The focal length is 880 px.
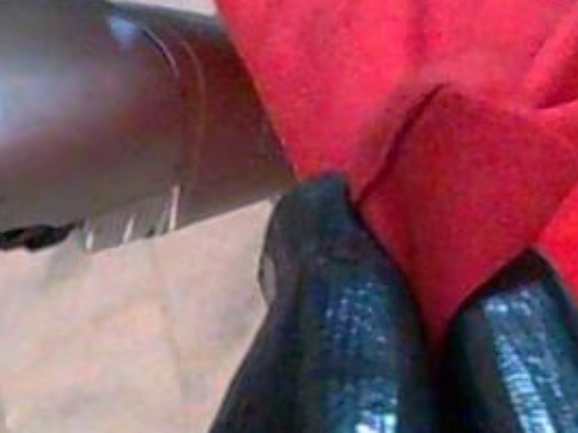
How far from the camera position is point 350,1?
0.910 feet

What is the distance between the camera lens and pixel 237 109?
0.345 m

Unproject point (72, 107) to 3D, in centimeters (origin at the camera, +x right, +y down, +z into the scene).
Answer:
(-7.0, -3.5, 28.7)

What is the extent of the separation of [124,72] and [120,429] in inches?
31.73

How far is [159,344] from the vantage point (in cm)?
104.7

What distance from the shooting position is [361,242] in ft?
0.229

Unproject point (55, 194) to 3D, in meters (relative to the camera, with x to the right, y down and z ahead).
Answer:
(-0.077, -0.007, 0.294)

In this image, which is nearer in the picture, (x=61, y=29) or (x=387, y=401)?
(x=387, y=401)

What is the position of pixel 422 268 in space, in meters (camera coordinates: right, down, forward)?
(0.011, 0.004, 0.069)

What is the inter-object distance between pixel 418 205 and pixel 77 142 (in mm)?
235

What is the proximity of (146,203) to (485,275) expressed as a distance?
0.276m

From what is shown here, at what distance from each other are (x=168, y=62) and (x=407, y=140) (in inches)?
10.07

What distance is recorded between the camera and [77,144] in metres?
0.291

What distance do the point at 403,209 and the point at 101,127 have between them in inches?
9.34

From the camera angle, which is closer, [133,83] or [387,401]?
[387,401]

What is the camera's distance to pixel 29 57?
0.927 ft

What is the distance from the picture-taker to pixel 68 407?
1.087 m

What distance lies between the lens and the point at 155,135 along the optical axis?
1.032 ft

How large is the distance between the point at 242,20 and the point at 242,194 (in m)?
0.097

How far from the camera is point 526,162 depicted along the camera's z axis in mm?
67
